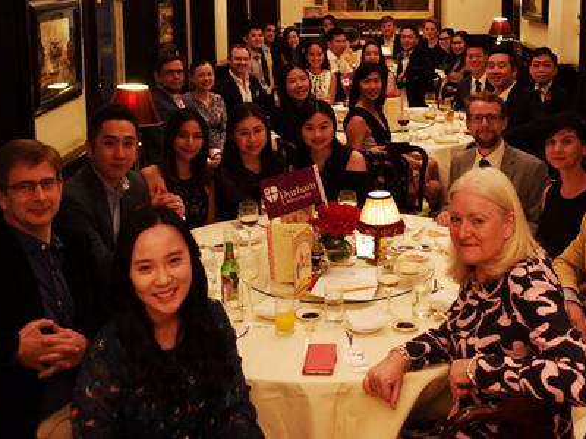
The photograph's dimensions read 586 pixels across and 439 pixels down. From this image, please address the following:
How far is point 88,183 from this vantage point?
14.1ft

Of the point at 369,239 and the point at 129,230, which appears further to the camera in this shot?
the point at 369,239

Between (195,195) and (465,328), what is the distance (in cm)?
259

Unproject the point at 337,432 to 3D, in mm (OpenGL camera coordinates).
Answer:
(130, -618, -3020)

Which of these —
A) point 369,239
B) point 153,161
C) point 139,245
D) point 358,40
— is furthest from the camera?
point 358,40

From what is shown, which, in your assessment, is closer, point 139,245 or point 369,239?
point 139,245

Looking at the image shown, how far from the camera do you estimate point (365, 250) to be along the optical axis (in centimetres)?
426

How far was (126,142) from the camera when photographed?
432cm

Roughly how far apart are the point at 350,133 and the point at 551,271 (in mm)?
4187

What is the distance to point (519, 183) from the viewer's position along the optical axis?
5227 millimetres

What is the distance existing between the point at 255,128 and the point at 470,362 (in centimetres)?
282

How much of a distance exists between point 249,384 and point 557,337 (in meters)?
0.94

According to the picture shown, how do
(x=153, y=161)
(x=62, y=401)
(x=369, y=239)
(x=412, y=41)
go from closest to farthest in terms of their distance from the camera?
(x=62, y=401)
(x=369, y=239)
(x=153, y=161)
(x=412, y=41)

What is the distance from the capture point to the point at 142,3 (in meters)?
9.63

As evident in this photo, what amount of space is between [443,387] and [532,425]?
0.60 metres

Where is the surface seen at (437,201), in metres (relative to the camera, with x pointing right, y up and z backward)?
(0.96, 0.12, -6.86)

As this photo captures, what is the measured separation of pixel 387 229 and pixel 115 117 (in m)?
1.26

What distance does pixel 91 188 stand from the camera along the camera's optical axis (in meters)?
4.29

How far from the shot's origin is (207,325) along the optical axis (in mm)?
2703

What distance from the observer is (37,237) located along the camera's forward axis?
326cm

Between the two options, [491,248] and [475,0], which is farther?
[475,0]

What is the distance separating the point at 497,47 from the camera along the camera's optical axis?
24.9 ft

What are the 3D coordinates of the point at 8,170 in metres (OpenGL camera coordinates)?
(-0.87, 0.15, -3.27)
